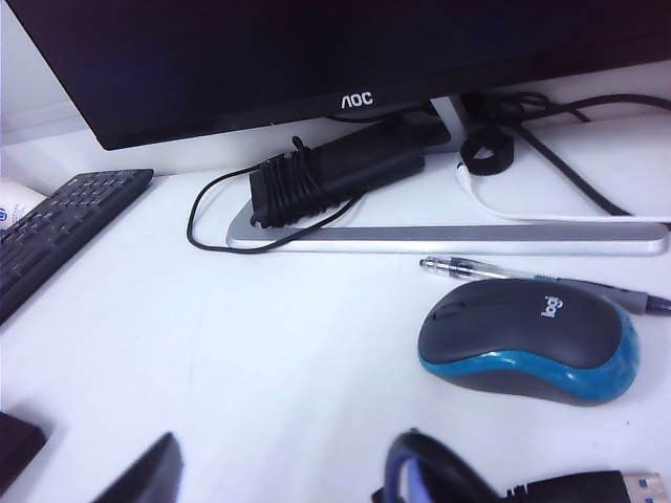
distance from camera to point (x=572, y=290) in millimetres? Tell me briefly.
About 225 mm.

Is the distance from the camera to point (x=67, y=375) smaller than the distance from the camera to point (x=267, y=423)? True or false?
false

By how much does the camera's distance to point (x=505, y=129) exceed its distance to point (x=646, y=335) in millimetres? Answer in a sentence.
Depth difference is 172 mm.

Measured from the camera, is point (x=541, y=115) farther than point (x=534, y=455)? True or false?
true

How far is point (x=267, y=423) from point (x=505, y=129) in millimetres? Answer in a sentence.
They're about 299 mm apart.

